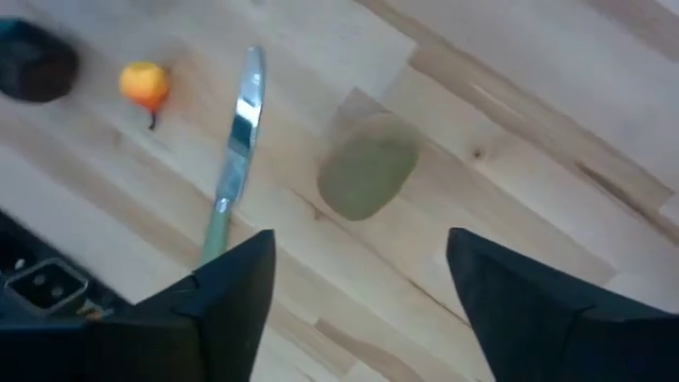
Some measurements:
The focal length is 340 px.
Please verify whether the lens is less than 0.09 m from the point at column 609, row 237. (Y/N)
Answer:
N
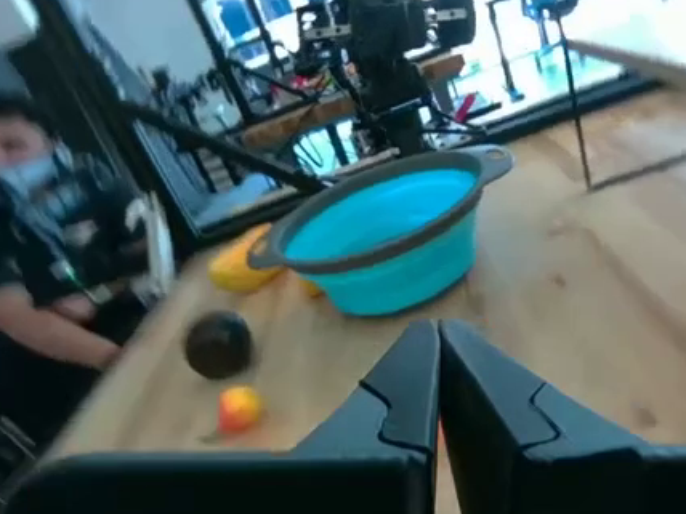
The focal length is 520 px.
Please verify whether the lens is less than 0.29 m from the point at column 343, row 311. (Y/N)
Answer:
N
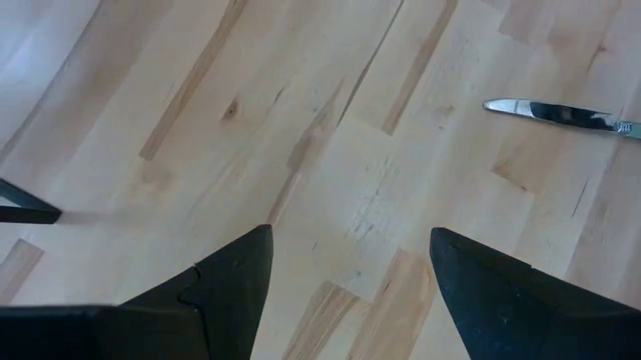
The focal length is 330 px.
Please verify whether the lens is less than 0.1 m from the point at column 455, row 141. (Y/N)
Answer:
N
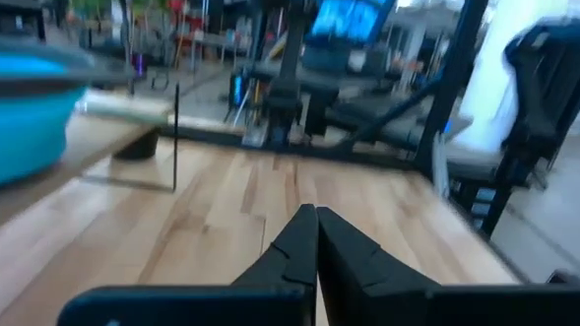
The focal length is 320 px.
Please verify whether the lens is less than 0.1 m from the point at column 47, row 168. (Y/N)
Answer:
N
